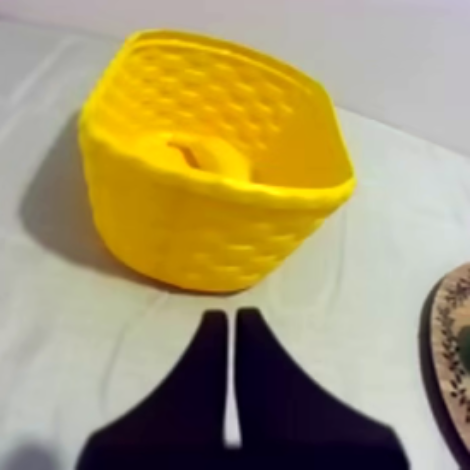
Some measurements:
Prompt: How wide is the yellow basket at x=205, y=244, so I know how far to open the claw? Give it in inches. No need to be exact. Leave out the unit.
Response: 7

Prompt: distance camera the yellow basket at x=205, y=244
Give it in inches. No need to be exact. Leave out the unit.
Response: 13

